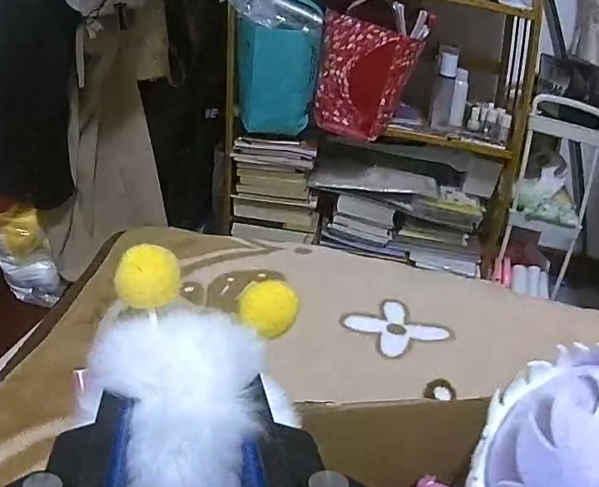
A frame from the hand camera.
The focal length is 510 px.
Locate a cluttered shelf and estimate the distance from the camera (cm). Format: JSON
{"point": [383, 112], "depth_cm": 105.9}
